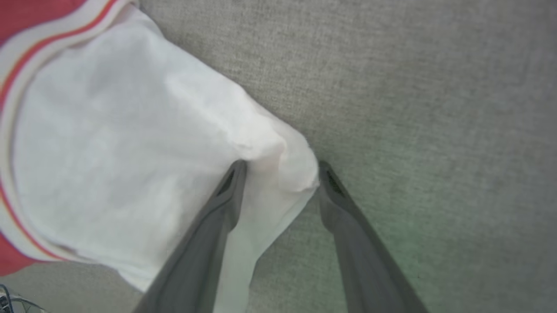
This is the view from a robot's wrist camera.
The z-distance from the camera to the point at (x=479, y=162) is 0.081m.
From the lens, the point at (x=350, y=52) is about 0.081m away.
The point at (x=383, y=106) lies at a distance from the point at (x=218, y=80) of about 0.068m.
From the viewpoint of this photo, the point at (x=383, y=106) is 0.082m away.
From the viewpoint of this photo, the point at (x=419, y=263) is 0.095m away.
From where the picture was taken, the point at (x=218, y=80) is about 0.091m away.
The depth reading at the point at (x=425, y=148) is 0.083m.
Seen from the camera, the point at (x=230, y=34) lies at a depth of 0.086m.
